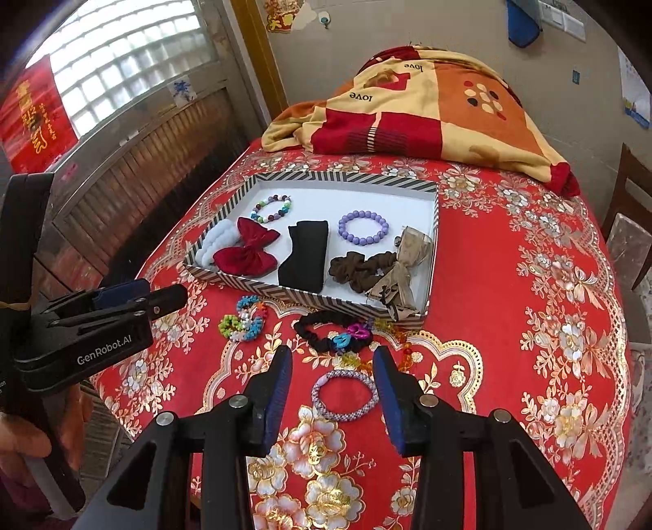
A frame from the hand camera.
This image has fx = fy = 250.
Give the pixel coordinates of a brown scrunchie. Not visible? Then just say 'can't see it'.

column 359, row 265

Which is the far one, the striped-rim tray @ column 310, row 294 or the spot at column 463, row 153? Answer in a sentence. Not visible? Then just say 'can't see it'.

The more distant is the spot at column 463, row 153.

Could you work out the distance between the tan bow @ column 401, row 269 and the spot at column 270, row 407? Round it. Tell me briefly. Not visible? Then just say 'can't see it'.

About 20 cm apart.

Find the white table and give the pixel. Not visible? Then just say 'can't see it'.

can't see it

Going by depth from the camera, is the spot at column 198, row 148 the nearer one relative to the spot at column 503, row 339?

no

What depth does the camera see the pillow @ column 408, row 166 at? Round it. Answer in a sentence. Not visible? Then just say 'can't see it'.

can't see it

